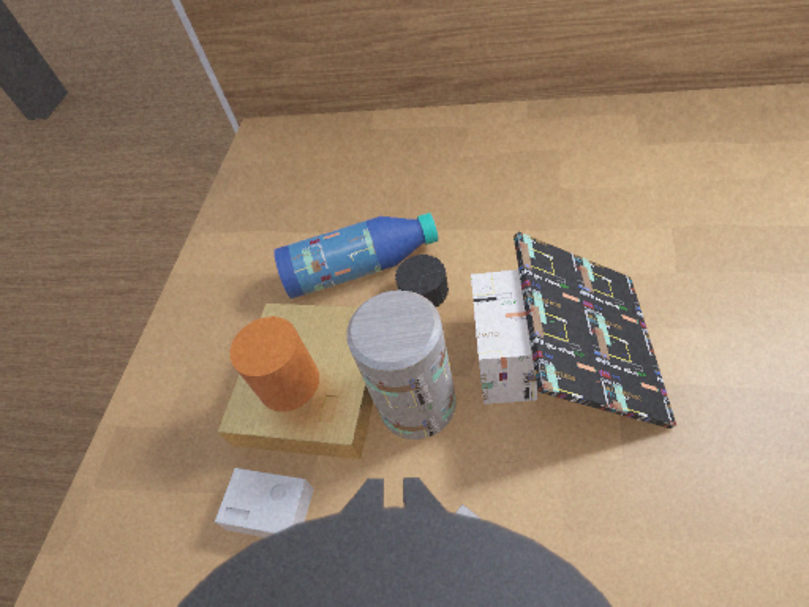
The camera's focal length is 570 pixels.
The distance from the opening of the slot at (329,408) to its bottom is 0.3 cm.
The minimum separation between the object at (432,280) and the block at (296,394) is 2.7 cm.
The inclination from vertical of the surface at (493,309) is 90°.
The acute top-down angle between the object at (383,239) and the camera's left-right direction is 15°.
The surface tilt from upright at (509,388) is 0°.
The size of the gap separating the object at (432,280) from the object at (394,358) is 6.5 cm.
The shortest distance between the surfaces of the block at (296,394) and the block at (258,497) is 2.5 cm.
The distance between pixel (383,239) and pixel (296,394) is 17.3 cm.
